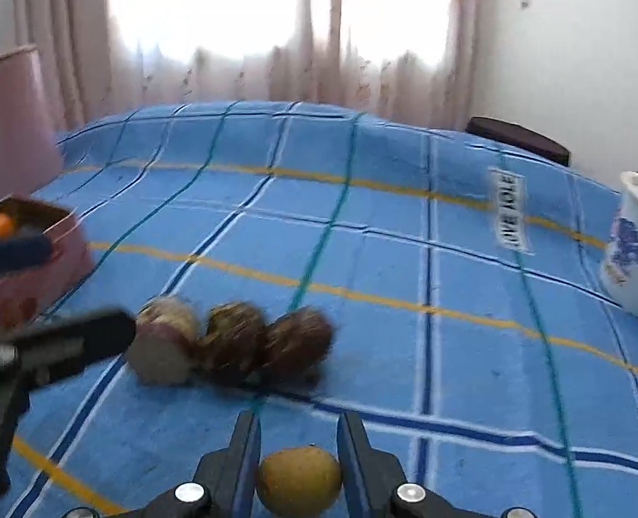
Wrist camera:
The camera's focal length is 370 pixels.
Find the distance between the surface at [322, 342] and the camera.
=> It's about 14.7 centimeters away.
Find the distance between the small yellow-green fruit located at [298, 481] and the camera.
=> It's about 9.1 centimeters away.
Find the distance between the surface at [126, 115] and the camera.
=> It's about 45.0 centimeters away.
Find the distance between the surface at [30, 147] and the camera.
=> It's about 37.0 centimeters away.
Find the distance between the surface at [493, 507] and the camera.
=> It's about 10.6 centimeters away.
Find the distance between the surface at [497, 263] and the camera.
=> It's about 25.6 centimeters away.
